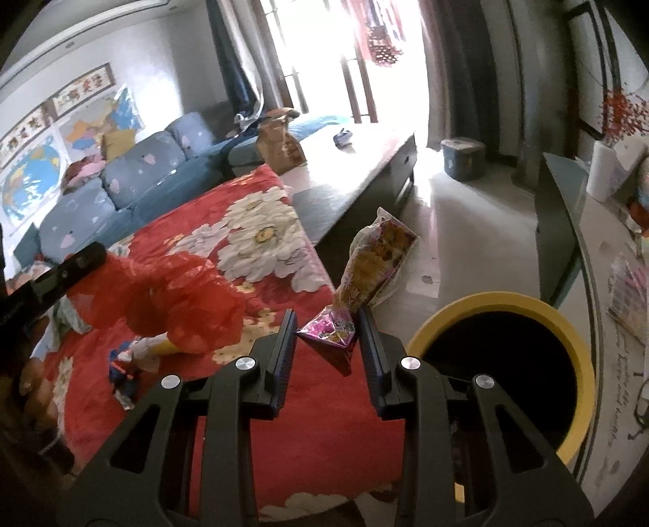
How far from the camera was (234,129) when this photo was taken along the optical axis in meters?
2.49

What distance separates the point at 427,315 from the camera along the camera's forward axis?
2.830 ft

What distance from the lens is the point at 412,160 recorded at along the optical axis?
4.544 feet

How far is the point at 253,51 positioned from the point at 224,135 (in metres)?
1.10

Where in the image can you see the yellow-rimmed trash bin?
[503,308]

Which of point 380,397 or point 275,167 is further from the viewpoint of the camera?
point 275,167

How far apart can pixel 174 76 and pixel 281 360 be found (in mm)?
3681

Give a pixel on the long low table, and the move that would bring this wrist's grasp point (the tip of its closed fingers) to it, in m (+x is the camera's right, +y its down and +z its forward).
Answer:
(365, 162), offset (0.168, -0.428, 0.839)

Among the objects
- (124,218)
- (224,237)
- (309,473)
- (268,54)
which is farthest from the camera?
(268,54)

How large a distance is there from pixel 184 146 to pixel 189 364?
9.385 feet

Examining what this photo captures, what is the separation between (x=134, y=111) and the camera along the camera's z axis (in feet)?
6.26

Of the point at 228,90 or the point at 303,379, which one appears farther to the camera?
the point at 228,90

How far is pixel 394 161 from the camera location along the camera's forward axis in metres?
1.03

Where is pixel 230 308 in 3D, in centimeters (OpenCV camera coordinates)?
(-5.8, 3.1, 14.6)

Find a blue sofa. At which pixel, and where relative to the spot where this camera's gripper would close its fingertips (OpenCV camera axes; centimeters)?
(122, 183), offset (-203.0, -79.1, 168.9)

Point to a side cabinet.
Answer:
[568, 227]

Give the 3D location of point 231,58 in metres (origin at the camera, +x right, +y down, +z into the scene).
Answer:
(-1.004, -2.149, 1.910)

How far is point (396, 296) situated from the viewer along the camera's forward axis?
97.2 cm

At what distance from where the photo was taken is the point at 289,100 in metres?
2.41

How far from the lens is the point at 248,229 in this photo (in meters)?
0.44

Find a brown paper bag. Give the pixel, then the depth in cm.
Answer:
(280, 142), 100.7 cm

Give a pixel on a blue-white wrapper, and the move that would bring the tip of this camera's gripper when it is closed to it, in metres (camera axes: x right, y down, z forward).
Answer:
(124, 365), offset (-0.253, 0.099, 0.088)

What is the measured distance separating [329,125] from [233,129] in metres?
1.48
